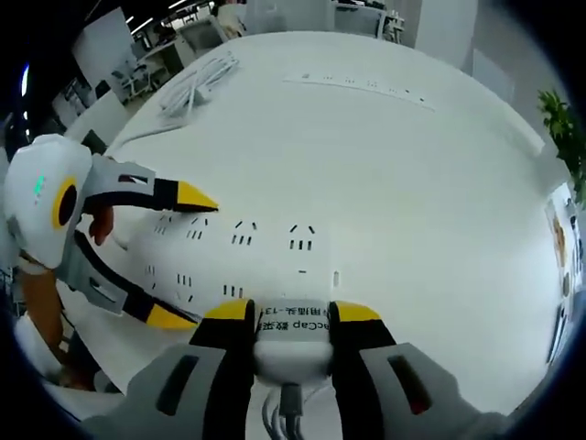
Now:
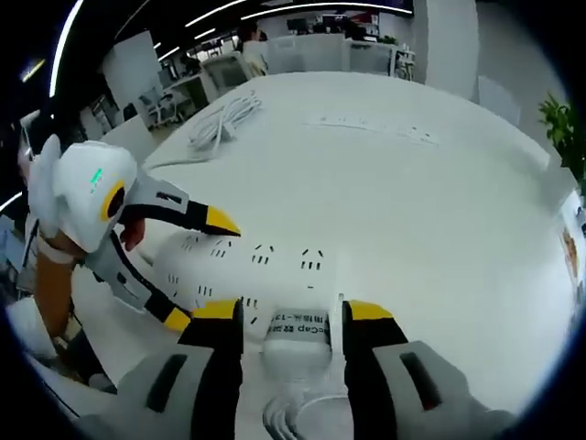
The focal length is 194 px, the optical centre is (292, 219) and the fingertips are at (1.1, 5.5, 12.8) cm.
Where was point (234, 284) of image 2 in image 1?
[215, 271]
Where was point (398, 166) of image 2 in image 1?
[391, 129]
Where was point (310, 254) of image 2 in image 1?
[300, 231]
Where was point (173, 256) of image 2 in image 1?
[147, 240]
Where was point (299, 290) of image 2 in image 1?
[289, 275]
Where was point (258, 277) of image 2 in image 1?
[241, 261]
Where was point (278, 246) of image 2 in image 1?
[262, 222]
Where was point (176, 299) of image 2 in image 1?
[155, 291]
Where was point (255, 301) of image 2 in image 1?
[240, 289]
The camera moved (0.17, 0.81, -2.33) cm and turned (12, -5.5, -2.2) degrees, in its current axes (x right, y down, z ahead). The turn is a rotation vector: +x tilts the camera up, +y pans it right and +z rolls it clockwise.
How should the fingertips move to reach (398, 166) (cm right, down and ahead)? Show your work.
Match in image 1: (391, 129)
Lens distortion: too large to triangulate
Estimated depth ≈ 25.2 cm
Right of the camera ≈ 16.0 cm
Down from the camera ≈ -8.0 cm
Offset = (right, down, depth) - fingertips = (16.0, -8.0, 25.2) - (1.1, 5.5, 12.8) = (14.9, -13.5, 12.4) cm
Would closing now pinch that exact spot? no
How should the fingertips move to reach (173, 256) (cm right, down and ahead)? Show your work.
Match in image 1: (147, 240)
Lens distortion: too large to triangulate
Estimated depth ≈ 18.8 cm
Right of the camera ≈ -13.6 cm
Down from the camera ≈ 4.2 cm
Offset = (right, down, depth) - fingertips = (-13.6, 4.2, 18.8) - (1.1, 5.5, 12.8) = (-14.7, -1.3, 6.0) cm
Would closing now pinch that exact spot? no
